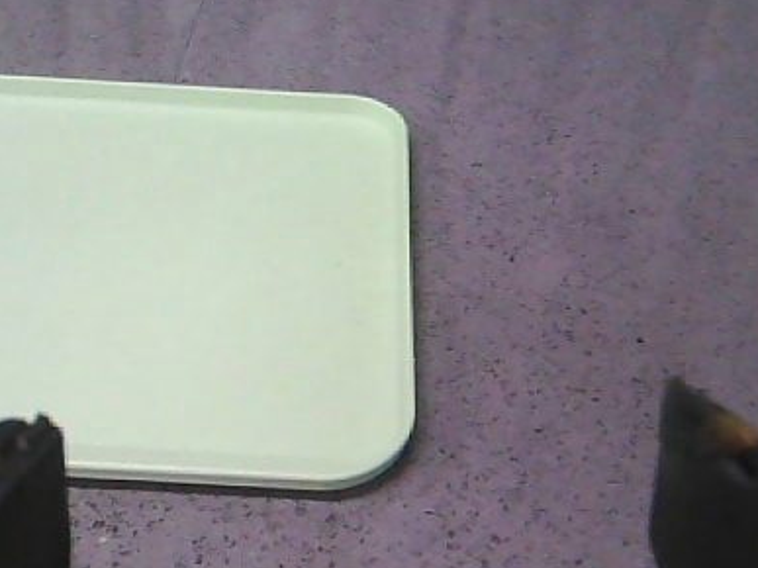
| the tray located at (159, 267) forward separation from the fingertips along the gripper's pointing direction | 30 cm. |
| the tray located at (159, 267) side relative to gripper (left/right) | Left. |
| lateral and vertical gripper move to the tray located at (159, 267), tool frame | Left by 8 cm / down by 10 cm. |
